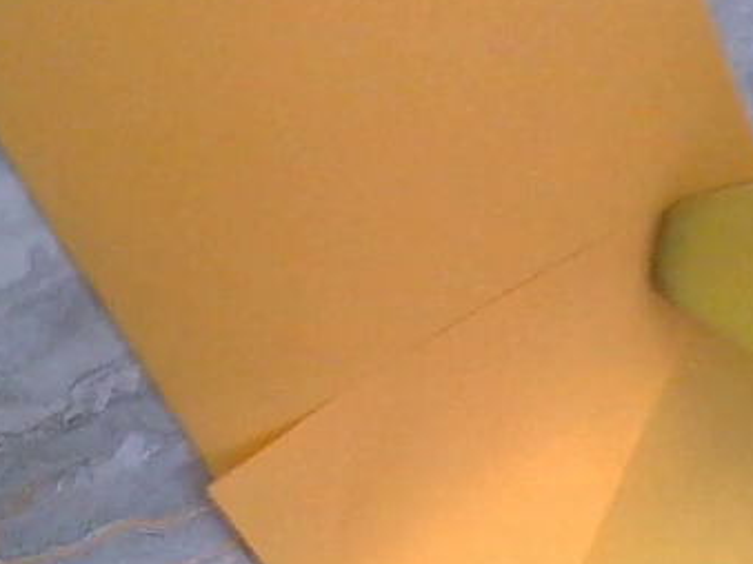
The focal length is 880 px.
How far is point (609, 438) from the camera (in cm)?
15.2
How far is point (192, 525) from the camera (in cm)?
13.8
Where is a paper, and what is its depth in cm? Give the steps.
Location: (329, 143)
Edges: (122, 330), (741, 102)
Size in the image = √((741 − 122)² + (330 − 102)²) = 660 px
Actual size ≈ 10.4 cm
Distance from the camera = focal length × actual size / size in the image = 880 × 10.4 / 660 = 13.9 cm
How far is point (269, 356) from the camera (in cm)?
13.7
